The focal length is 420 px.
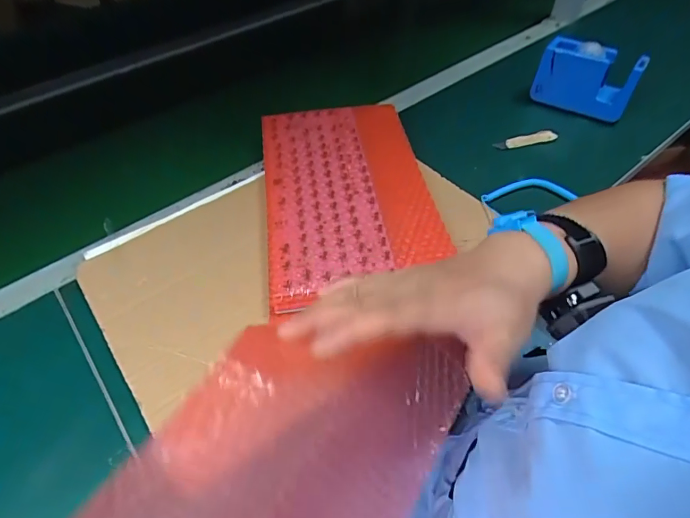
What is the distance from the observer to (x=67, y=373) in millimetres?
384

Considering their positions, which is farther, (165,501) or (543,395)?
(543,395)

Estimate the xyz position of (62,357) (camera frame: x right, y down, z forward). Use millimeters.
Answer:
(-262, 91, 395)

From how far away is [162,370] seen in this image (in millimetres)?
379

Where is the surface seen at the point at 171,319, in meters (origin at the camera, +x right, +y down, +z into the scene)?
(-0.168, 0.059, 0.412)

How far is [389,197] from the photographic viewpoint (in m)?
0.476

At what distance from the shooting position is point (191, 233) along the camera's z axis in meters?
0.483

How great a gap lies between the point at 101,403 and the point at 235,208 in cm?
24.8

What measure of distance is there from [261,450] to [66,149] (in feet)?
2.276

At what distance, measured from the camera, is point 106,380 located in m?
0.375

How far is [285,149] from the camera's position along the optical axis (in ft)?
1.793

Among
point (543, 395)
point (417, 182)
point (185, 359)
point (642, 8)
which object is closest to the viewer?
point (543, 395)

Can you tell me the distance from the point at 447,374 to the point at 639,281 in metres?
0.189

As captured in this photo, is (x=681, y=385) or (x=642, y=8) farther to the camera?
(x=642, y=8)

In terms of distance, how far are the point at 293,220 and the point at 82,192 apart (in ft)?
1.574

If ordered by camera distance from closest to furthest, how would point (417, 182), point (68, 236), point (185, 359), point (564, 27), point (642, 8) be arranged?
1. point (185, 359)
2. point (417, 182)
3. point (68, 236)
4. point (564, 27)
5. point (642, 8)

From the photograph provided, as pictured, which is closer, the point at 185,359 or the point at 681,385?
the point at 681,385

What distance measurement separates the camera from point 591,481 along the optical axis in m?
0.198

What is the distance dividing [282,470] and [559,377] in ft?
0.551

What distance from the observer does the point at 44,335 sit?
0.414m

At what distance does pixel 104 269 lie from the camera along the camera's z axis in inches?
17.90

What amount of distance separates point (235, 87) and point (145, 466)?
1019 mm

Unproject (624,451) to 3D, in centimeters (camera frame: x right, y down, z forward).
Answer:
(13.2, 9.1, 20.0)
